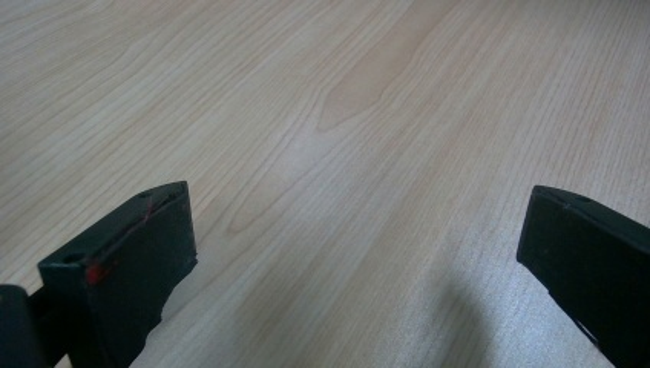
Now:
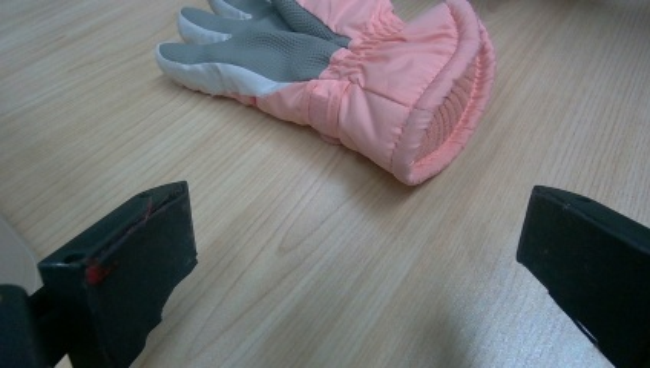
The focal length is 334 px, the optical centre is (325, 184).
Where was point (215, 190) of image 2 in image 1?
[159, 166]
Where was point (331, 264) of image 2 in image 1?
[285, 246]
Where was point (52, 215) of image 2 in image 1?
out of view
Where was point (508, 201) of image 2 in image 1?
[478, 173]
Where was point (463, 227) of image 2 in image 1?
[429, 203]
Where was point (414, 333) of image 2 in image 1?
[370, 319]
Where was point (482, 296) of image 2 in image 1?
[444, 278]
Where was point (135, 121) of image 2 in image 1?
[71, 88]
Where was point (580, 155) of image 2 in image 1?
[557, 122]
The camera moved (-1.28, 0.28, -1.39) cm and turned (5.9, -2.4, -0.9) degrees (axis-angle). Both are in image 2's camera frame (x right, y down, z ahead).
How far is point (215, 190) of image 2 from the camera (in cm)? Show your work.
Match in image 1: (159, 166)
Lens distortion: small
With the camera's turn undone = (159, 166) rotated by (-5.9, 2.4, 0.9) degrees = (176, 198)
Parallax in x = 176 - 215 = -39 px
Pixels from centre = 176 - 325 = -149 px
Depth = (focal length · move right - pixels from centre · move ahead) / parallax = (334 · (-1.28) - (-149) · (-1.39)) / (-39) = (-427.52 - 207.11) / (-39) = -634.63 / (-39) = 16.3 cm
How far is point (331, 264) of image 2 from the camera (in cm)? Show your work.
Match in image 1: (285, 246)
Lens distortion: small
With the camera's turn undone = (285, 246) rotated by (-5.9, 2.4, 0.9) degrees = (297, 282)
Parallax in x = 297 - 331 = -34 px
Pixels from centre = 297 - 325 = -28 px
Depth = (focal length · move right - pixels from centre · move ahead) / parallax = (334 · (-1.28) - (-28) · (-1.39)) / (-34) = (-427.52 - 38.92) / (-34) = -466.44 / (-34) = 13.7 cm
